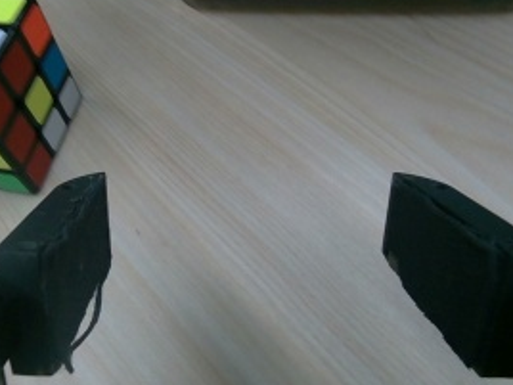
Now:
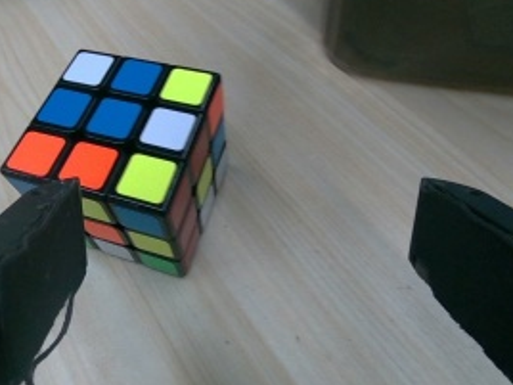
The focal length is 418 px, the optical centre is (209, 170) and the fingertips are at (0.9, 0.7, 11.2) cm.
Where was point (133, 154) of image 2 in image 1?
out of view
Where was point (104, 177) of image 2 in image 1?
out of view
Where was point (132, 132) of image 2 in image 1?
out of view
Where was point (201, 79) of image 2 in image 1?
[14, 2]
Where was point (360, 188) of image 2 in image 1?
[202, 103]
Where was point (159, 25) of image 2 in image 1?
out of view
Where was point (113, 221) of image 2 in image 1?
out of view
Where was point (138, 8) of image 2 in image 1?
out of view
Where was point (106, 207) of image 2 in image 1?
out of view
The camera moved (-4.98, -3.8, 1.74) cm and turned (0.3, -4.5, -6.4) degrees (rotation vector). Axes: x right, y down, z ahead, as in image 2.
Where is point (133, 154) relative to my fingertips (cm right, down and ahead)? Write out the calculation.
Same point in image 1: out of view, so can't triangulate
Depth ≈ 12.8 cm
Right of the camera = (x - centre x) × depth / focal length = (133 - 209) × 12.8 / 418 = -2.3 cm
Down from the camera = (y - centre y) × depth / focal length = (154 - 170) × 12.8 / 418 = -0.5 cm
From the fingertips = (right, down, depth) - fingertips = (-2.3, -0.5, 12.8) - (0.9, 0.7, 11.2) = (-3.2, -1.2, 1.6) cm
Between the fingers? no
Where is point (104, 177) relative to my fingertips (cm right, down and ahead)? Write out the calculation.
Same point in image 1: out of view, so can't triangulate
Depth ≈ 12.4 cm
Right of the camera = (x - centre x) × depth / focal length = (104 - 209) × 12.4 / 418 = -3.1 cm
Down from the camera = (y - centre y) × depth / focal length = (177 - 170) × 12.4 / 418 = 0.2 cm
From the fingertips = (right, down, depth) - fingertips = (-3.1, 0.2, 12.4) - (0.9, 0.7, 11.2) = (-4.0, -0.5, 1.2) cm
Between the fingers? maybe
